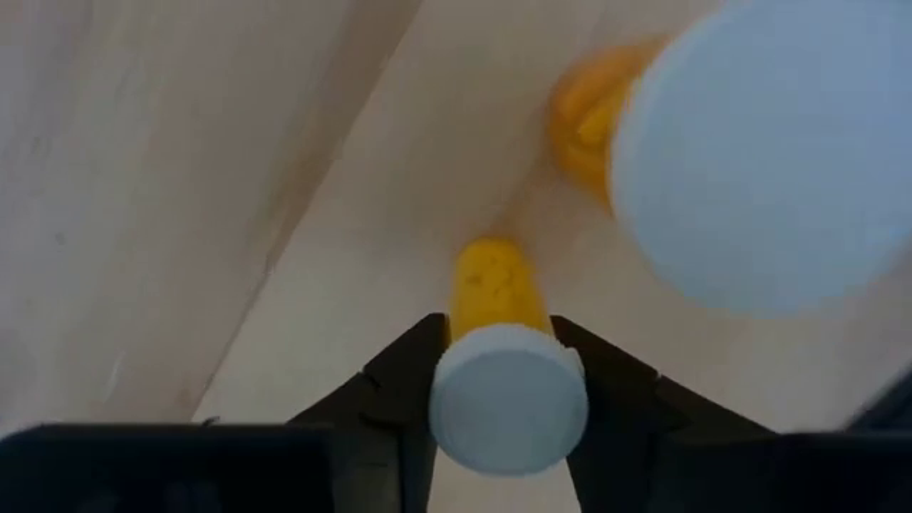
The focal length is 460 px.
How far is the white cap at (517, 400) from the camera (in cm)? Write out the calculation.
Physical span ≈ 2.4 cm
Edge pixels: (433, 390), (587, 410)
Span in pixels = √((587 − 433)² + (410 − 390)²) = 155 px
Distance from the camera = focal length × physical span ÷ span in pixels = 460 × 2.4 ÷ 155 = 7.1 cm
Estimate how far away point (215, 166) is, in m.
0.120
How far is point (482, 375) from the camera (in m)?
0.070
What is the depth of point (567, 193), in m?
0.128
